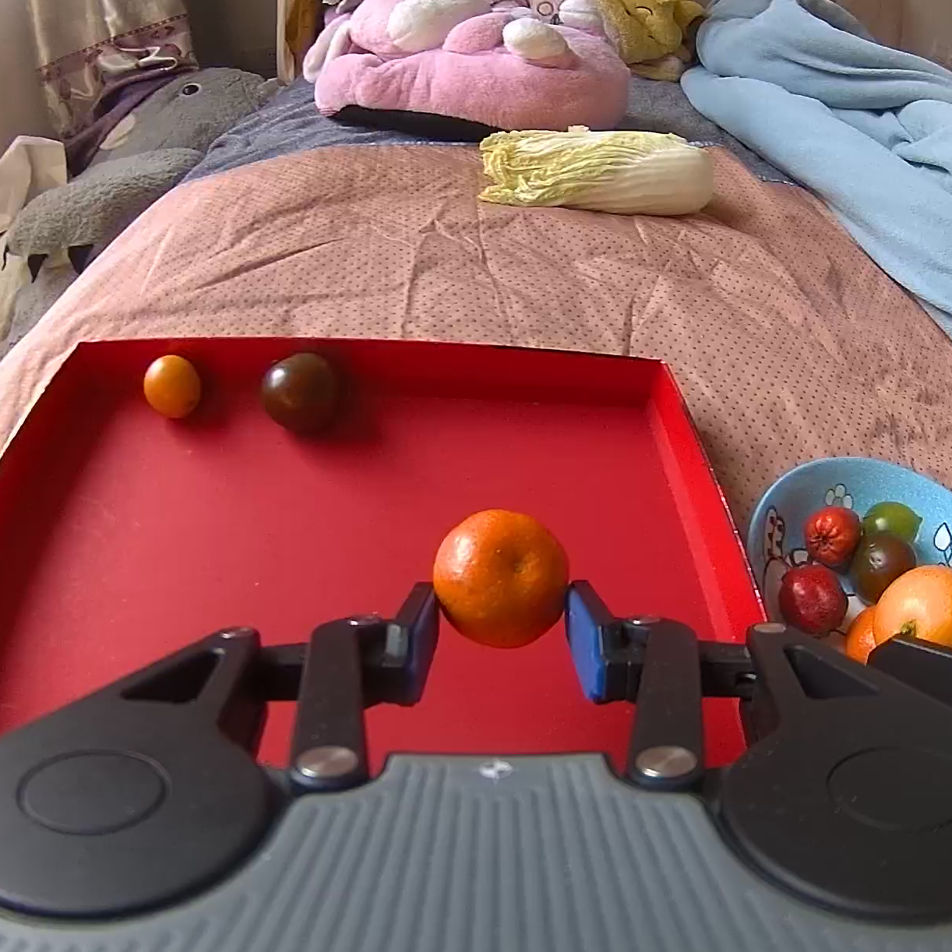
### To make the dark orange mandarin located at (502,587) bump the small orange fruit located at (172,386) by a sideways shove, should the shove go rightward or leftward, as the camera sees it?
Leftward.

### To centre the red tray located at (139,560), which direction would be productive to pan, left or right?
Left.

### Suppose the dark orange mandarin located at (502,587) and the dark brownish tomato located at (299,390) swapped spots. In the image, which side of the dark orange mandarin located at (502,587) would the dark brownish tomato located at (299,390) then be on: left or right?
Right.

